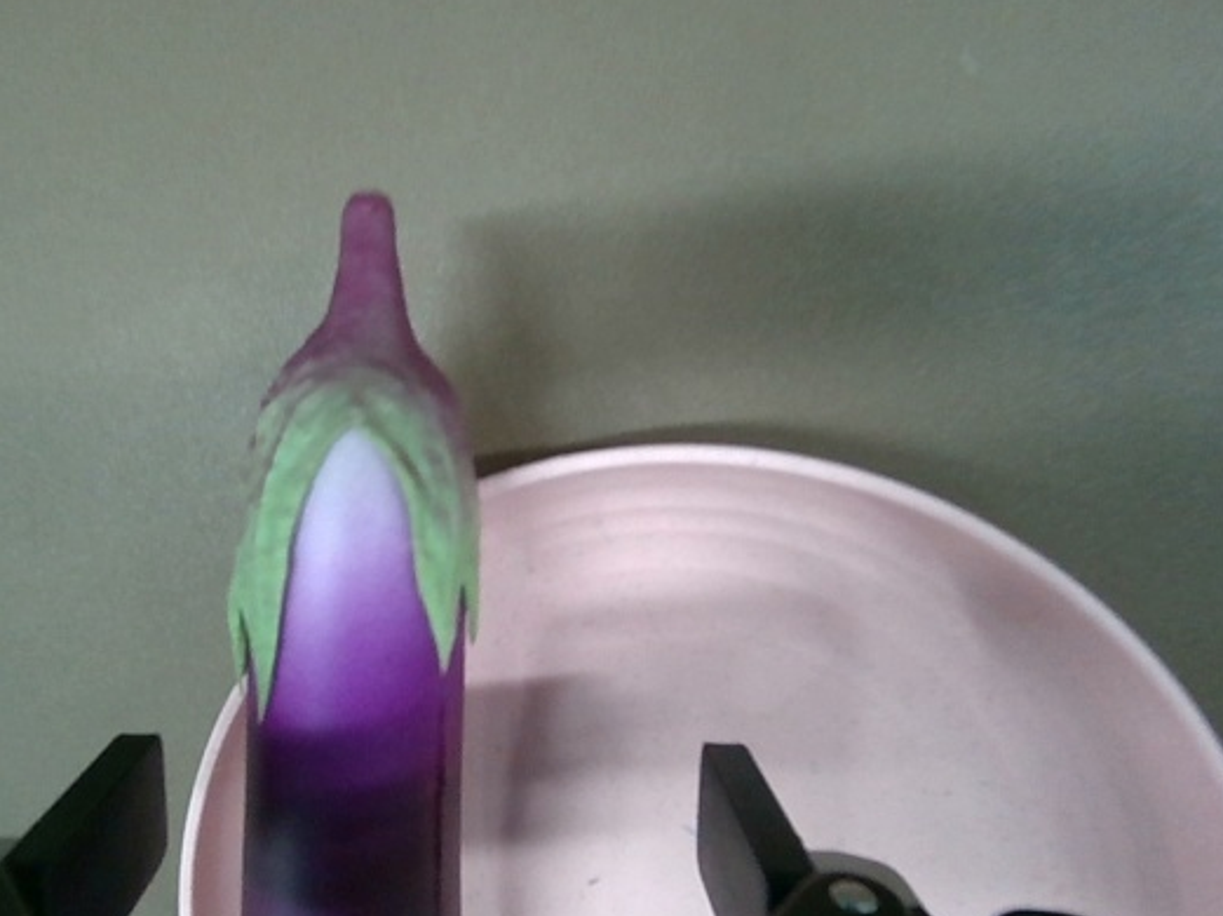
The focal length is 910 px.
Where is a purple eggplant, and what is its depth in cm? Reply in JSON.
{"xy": [355, 571], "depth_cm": 13.0}
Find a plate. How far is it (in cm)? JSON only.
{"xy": [949, 717], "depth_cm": 17.1}
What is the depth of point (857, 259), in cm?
17.2
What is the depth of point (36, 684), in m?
0.21
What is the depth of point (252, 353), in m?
0.19
